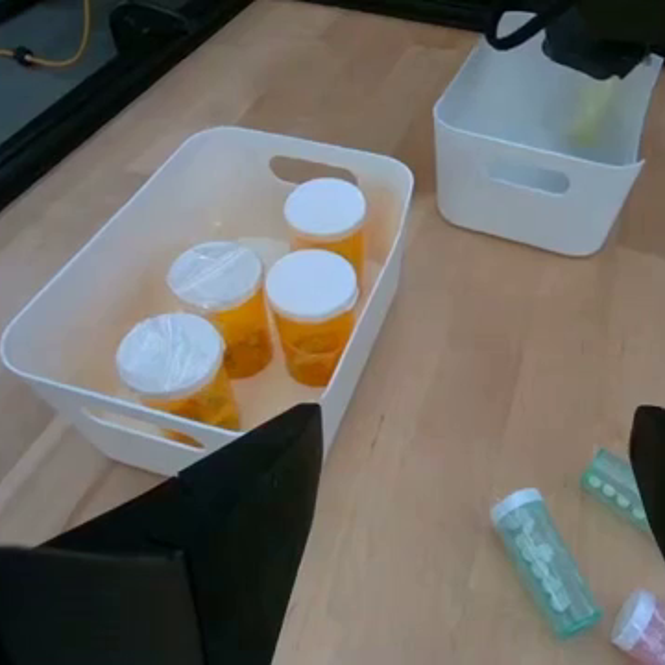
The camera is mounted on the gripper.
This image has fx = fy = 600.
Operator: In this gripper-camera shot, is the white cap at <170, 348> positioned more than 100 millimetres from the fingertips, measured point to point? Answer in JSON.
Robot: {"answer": true}
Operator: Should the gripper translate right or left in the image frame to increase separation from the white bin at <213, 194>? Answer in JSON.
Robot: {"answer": "right"}
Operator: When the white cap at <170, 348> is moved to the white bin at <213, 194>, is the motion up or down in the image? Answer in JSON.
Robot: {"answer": "up"}
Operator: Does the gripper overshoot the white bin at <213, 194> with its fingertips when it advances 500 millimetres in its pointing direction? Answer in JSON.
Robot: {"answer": true}
